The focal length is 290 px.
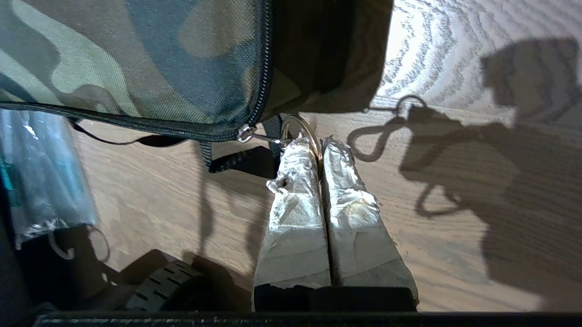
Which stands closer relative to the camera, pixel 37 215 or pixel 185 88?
pixel 185 88

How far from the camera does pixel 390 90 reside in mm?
281

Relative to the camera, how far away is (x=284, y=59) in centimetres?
17.0

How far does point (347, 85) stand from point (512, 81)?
139 millimetres

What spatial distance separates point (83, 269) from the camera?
2.461 feet

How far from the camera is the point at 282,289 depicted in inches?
2.67

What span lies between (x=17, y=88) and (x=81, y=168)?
400mm

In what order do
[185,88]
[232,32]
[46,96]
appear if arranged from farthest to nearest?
1. [46,96]
2. [185,88]
3. [232,32]

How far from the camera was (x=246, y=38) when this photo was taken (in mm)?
143

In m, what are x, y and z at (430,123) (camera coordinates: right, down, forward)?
(0.132, -0.040, 0.275)

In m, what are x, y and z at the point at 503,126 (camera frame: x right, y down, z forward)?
(0.184, -0.034, 0.250)

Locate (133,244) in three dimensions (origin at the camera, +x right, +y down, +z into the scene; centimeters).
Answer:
(-31.9, 16.1, 59.1)

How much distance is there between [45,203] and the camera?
1.904 ft

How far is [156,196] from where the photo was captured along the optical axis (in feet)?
1.635

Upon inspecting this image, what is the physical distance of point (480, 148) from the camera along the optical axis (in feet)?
0.865

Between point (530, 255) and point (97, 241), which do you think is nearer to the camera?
point (530, 255)

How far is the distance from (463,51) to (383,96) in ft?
0.243

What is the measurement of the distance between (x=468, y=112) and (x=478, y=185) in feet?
0.233

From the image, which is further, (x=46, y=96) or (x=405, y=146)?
(x=405, y=146)

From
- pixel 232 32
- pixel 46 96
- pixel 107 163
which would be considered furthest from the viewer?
pixel 107 163

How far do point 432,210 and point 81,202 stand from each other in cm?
65.0

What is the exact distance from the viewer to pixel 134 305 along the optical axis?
0.407 m

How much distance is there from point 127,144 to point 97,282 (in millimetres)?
482
